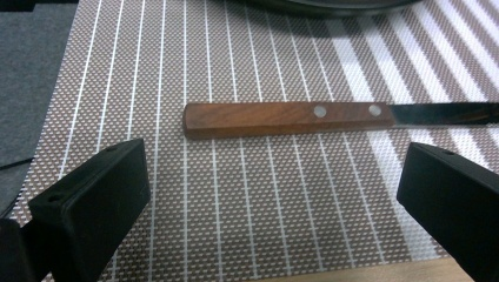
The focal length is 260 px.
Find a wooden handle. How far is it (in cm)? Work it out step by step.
Location: (287, 118)
Edge pixels: (184, 121), (393, 118)
Size in pixels = √((393 - 184)² + (121 - 118)²) = 209 px
Real size ≈ 10.1 cm
Depth = focal length × real size / size in pixels = 260 × 10.1 / 209 = 12.6 cm
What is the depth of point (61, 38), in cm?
107.5
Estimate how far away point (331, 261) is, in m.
0.100
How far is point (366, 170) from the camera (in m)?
0.119
